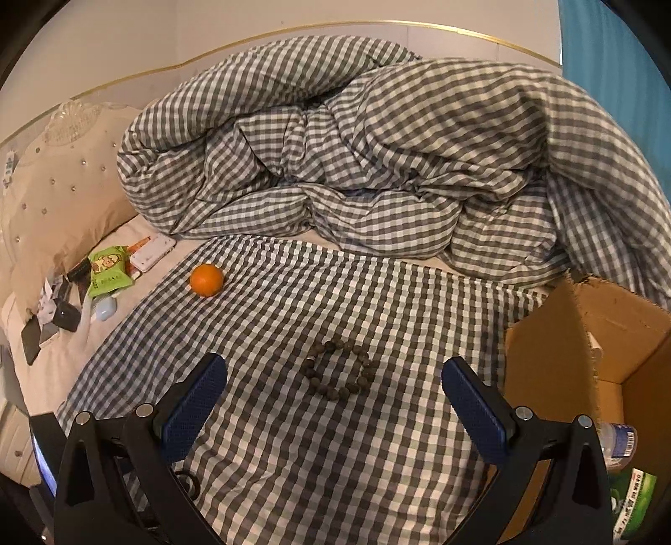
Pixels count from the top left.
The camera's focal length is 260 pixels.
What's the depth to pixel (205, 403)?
8.2cm
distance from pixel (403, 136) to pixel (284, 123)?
22.1cm
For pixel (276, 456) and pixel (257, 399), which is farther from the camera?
Pixel (257, 399)
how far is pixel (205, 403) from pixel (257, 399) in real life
19.3cm
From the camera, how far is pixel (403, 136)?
29.9cm
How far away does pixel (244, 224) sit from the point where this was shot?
45.0cm
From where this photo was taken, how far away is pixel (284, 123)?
39.3cm
